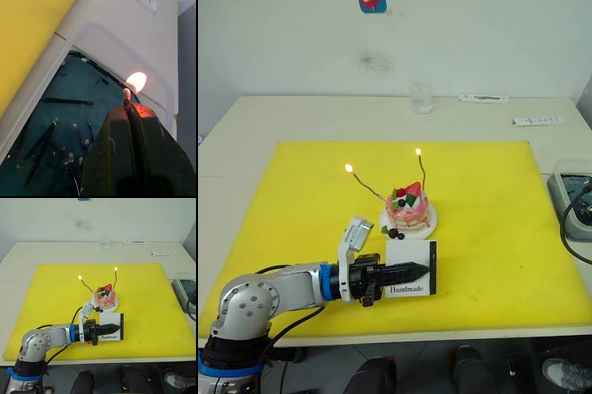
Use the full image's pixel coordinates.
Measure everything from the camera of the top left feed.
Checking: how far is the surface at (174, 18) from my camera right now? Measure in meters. Around 0.526 m.
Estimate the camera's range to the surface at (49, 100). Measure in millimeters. I'd say 215 mm.
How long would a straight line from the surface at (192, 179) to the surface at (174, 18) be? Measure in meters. ~0.549 m
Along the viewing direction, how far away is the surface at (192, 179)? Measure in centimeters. Looks like 6.0 cm.
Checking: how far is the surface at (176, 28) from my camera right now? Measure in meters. 0.513 m from the camera.
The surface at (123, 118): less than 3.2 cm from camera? no
